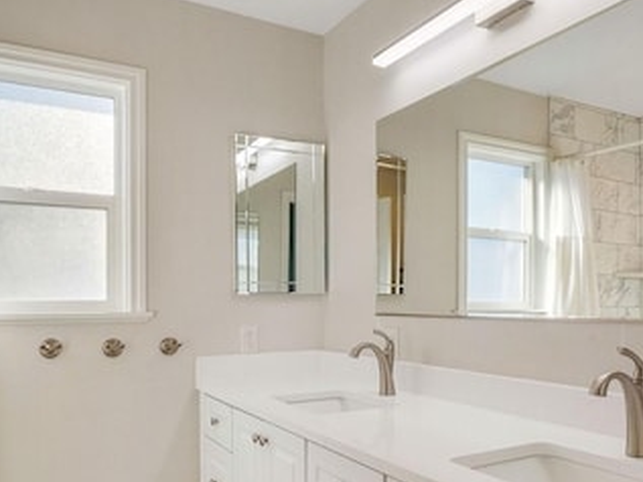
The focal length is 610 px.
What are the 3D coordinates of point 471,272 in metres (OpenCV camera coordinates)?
(0.48, 0.10, 1.88)

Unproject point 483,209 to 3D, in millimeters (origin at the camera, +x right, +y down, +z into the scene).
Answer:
(502, -94, 1844)

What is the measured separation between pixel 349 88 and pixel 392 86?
332 millimetres

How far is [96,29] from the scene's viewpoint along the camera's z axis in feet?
8.17

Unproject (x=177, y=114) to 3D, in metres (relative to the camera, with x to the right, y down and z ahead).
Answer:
(-0.54, -0.48, 2.56)

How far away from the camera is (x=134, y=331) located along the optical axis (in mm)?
2401

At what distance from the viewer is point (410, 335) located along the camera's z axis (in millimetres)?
2144

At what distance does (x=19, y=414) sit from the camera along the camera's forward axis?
2239mm

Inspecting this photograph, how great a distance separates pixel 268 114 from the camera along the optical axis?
2723 millimetres

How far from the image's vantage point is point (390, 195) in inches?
89.9

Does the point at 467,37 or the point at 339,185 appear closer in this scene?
the point at 467,37

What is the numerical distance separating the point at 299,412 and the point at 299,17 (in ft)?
5.68

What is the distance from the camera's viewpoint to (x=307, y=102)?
281 centimetres

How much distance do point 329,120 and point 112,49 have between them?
0.88 meters

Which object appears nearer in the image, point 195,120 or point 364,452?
point 364,452

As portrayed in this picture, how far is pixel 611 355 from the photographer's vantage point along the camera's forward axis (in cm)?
138

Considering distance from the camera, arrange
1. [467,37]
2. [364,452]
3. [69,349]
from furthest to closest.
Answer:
[69,349] > [467,37] > [364,452]

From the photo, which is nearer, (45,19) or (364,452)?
(364,452)

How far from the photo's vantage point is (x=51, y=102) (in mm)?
2486

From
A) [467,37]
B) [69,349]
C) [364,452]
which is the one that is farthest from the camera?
[69,349]

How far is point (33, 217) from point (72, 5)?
0.78m

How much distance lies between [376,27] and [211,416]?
5.28 feet

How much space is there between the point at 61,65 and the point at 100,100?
0.18m
